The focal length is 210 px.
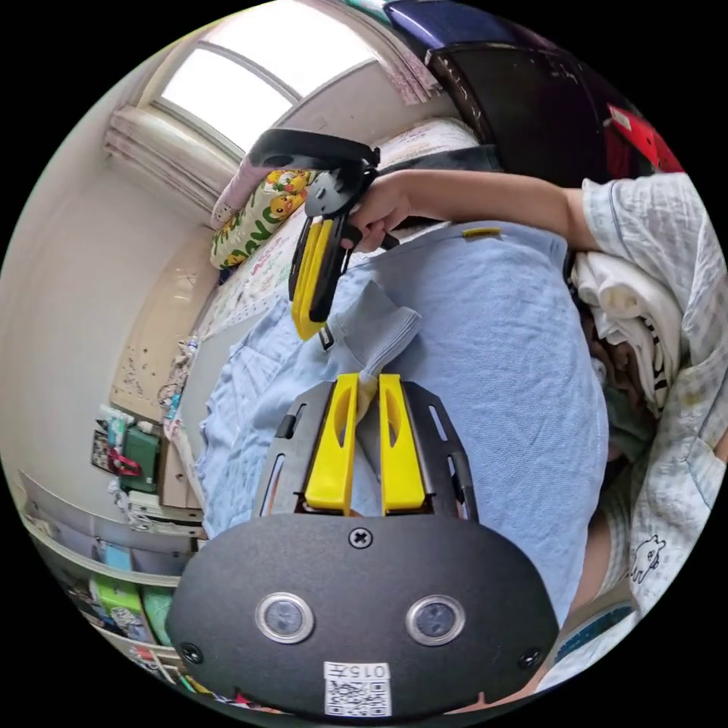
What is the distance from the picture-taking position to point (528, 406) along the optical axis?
0.510 ft

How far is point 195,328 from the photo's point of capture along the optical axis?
2.072 meters

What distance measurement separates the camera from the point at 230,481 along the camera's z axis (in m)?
0.392

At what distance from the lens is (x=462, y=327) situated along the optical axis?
21.2cm

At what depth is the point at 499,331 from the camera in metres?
0.190

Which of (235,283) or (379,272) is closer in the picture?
(379,272)

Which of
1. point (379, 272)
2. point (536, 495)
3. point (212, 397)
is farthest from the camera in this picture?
point (212, 397)

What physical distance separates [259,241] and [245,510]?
1857mm

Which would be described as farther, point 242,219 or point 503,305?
point 242,219

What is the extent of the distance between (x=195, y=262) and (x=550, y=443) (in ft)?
11.220

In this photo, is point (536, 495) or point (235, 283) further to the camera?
point (235, 283)

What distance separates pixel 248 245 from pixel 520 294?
202.3 centimetres

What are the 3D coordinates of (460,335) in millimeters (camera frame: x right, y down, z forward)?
(100, -38, 211)

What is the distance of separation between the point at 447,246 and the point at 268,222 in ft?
5.365

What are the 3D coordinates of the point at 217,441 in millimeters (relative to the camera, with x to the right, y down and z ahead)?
(-422, 199, 497)

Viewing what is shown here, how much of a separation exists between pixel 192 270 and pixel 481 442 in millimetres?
3296

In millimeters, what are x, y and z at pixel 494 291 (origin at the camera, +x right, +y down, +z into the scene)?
(145, -91, 206)

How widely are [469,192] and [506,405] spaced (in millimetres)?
291

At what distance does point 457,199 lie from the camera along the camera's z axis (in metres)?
0.233

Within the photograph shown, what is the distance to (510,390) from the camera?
167 mm

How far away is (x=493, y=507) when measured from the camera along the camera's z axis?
0.454ft

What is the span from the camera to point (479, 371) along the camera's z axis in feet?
0.615

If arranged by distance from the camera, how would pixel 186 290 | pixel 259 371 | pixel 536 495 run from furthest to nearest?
pixel 186 290 > pixel 259 371 > pixel 536 495
